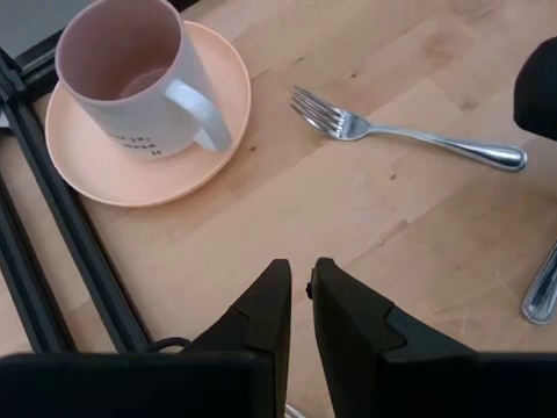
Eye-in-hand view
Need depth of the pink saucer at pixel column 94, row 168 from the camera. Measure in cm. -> 32.0 cm
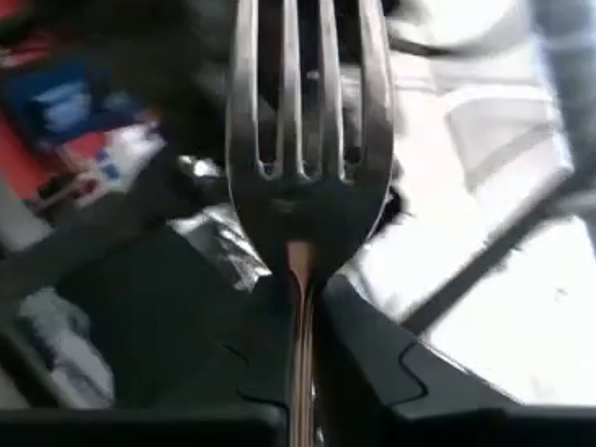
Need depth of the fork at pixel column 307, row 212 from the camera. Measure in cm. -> 10.3 cm
